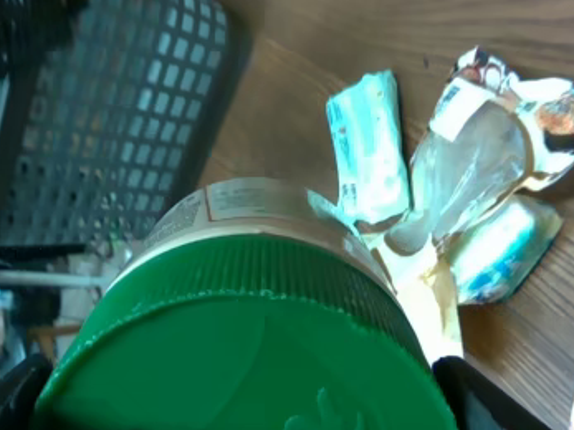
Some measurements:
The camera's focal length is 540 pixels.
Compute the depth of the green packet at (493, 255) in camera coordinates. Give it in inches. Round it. About 12 in.
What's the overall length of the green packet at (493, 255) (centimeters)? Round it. About 7 cm, I think.
